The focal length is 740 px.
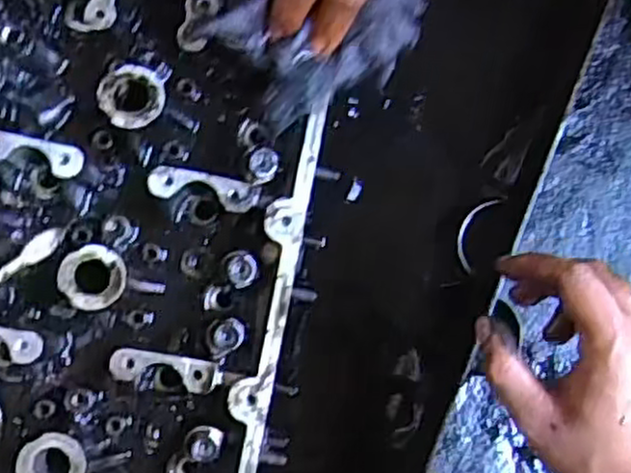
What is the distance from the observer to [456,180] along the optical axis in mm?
547

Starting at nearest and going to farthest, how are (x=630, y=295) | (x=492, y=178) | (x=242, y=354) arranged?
(x=630, y=295)
(x=242, y=354)
(x=492, y=178)

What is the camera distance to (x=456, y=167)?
0.55m

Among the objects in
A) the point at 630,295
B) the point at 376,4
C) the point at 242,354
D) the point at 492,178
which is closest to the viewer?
the point at 630,295

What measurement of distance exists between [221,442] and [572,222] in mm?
306

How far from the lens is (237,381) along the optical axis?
16.95 inches

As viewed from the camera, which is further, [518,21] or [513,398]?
[518,21]

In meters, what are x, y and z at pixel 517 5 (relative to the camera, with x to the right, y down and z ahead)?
(0.157, -0.180, 0.573)

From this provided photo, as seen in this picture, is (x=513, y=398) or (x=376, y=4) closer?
(x=513, y=398)

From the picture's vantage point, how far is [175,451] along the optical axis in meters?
0.46

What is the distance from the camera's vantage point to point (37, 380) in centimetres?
46.3

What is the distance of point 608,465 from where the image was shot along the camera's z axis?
1.128ft

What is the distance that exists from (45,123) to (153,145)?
0.212 ft

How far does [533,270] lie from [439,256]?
0.18 metres

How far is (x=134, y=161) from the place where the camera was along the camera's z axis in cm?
48.2

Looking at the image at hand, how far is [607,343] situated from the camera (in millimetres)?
338

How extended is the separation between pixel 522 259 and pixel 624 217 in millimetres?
224

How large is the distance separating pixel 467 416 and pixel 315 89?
270mm

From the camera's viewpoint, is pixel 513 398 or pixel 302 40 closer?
pixel 513 398

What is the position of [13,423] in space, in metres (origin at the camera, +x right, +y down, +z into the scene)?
(-0.181, 0.113, 0.464)

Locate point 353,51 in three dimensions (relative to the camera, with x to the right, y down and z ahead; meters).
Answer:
(0.022, -0.106, 0.429)

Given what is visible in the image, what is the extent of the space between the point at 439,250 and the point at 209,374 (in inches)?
8.02

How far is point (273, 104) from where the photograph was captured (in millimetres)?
435
